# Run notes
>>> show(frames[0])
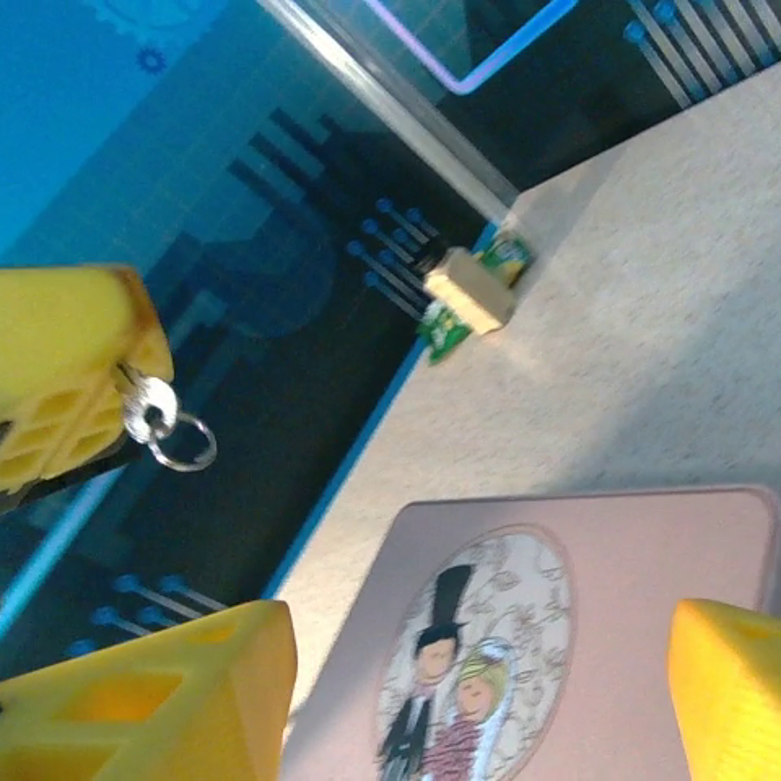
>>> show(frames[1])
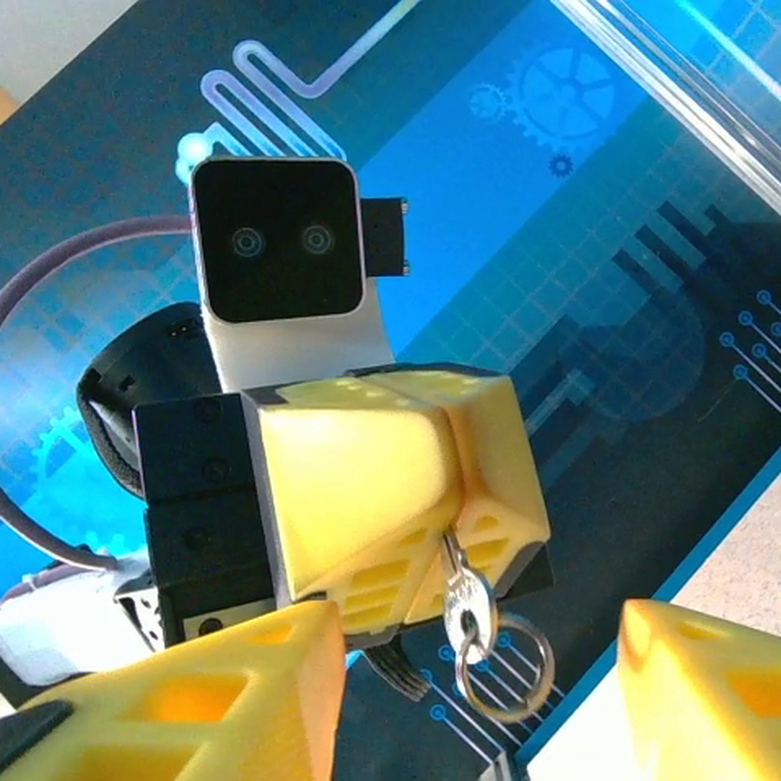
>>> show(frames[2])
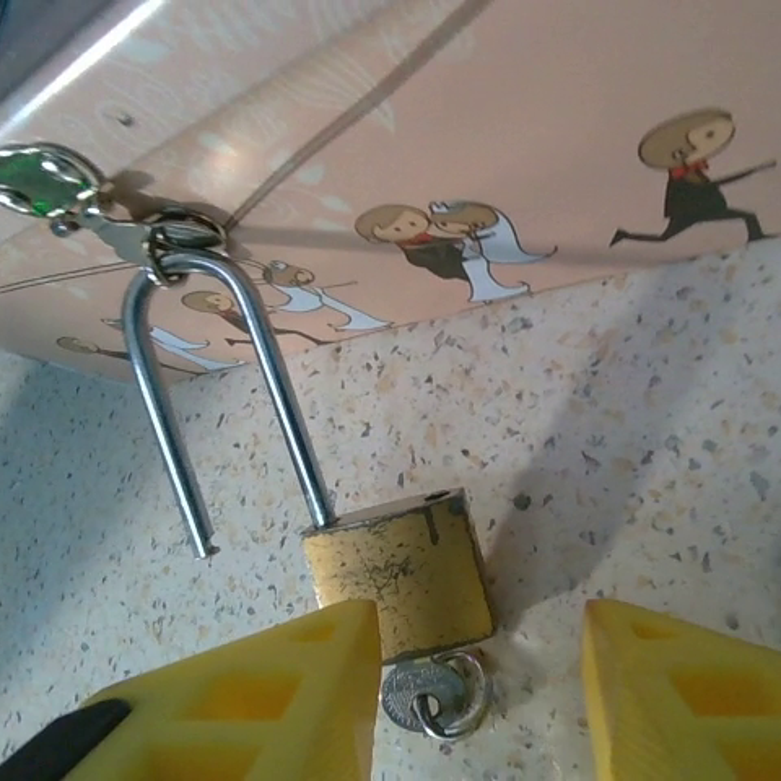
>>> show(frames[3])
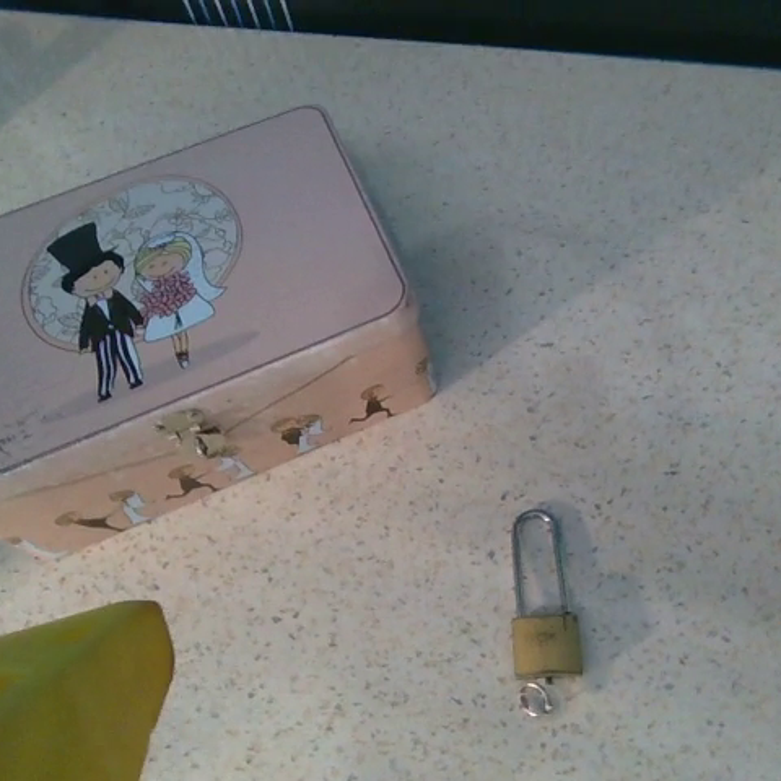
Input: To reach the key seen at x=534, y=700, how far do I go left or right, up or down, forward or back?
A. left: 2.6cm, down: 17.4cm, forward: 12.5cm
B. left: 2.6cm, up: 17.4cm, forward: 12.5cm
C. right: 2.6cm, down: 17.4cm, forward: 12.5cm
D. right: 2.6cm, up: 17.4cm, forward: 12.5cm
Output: C.
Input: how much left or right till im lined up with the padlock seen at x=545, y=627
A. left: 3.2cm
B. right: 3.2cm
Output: B.
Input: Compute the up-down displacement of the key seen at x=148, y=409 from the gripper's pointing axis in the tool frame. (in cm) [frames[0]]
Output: Up: 0.5cm
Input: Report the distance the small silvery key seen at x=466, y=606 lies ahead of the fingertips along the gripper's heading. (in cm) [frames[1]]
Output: 0.6cm
